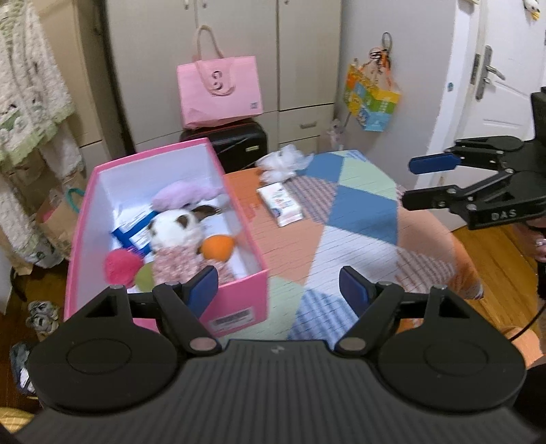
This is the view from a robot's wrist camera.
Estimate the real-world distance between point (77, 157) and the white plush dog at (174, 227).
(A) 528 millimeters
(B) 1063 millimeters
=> B
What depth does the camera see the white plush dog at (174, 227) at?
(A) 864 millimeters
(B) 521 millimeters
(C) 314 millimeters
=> C
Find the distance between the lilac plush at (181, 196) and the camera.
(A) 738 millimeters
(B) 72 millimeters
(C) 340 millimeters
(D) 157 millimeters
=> C
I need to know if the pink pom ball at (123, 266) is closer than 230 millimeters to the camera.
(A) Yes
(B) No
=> B
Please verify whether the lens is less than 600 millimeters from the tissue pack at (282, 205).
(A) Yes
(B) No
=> A
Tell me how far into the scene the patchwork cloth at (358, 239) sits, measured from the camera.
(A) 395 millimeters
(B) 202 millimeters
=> A
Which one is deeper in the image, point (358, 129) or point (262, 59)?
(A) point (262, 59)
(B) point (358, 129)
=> B
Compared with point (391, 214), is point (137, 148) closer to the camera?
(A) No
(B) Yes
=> A
